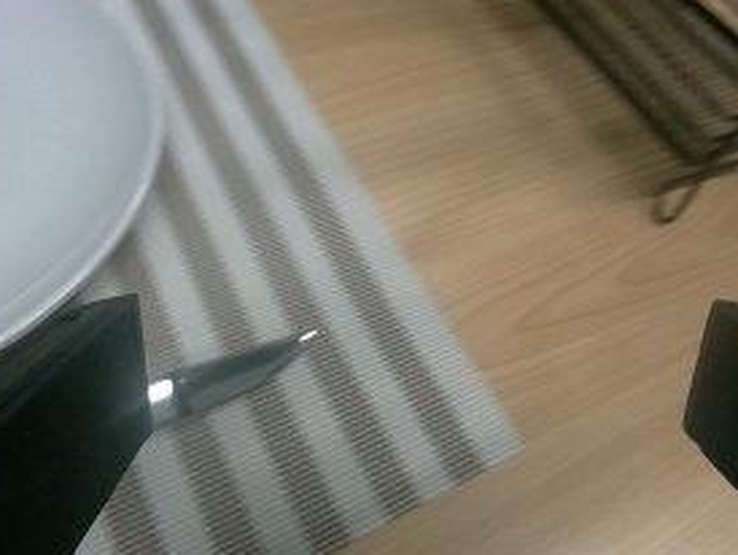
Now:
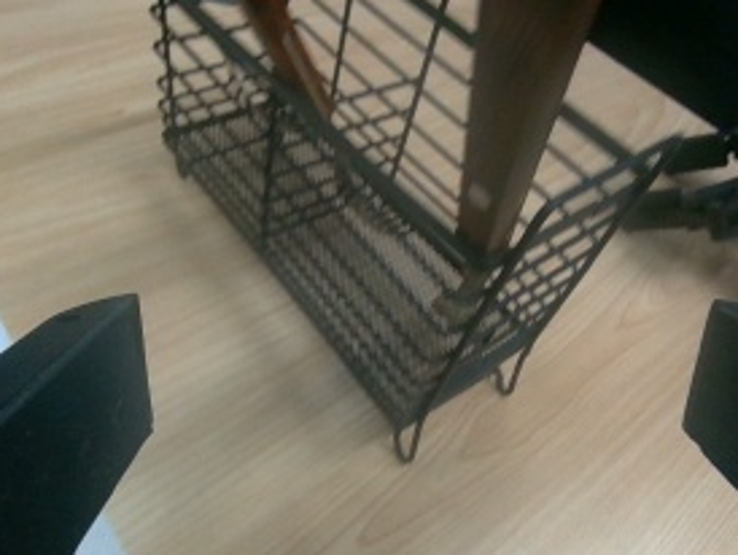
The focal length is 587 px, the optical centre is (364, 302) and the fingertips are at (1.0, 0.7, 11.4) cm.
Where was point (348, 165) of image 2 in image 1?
out of view
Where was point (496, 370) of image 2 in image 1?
out of view
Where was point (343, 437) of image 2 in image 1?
[599, 191]
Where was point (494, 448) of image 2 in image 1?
out of view
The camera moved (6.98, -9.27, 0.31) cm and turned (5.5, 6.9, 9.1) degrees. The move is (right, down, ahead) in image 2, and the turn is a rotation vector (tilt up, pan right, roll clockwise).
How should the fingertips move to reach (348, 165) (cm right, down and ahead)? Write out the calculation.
Same point in image 1: out of view, so can't triangulate
Estimated depth ≈ 17.4 cm
Right of the camera = (x - centre x) × depth / focal length = (348 - 364) × 17.4 / 587 = -0.5 cm
Down from the camera = (y - centre y) × depth / focal length = (165 - 302) × 17.4 / 587 = -4.1 cm
Offset = (right, down, depth) - fingertips = (-0.5, -4.1, 17.4) - (1.0, 0.7, 11.4) = (-1.5, -4.8, 6.0) cm
Would the fingertips close on that exact spot? no
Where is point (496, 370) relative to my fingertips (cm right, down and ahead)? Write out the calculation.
Same point in image 1: out of view, so can't triangulate
Estimated depth ≈ 26.9 cm
Right of the camera = (x - centre x) × depth / focal length = (496 - 364) × 26.9 / 587 = 6.0 cm
Down from the camera = (y - centre y) × depth / focal length = (370 - 302) × 26.9 / 587 = 3.1 cm
Offset = (right, down, depth) - fingertips = (6.0, 3.1, 26.9) - (1.0, 0.7, 11.4) = (5.0, 2.4, 15.5) cm
Would the fingertips close on that exact spot? no
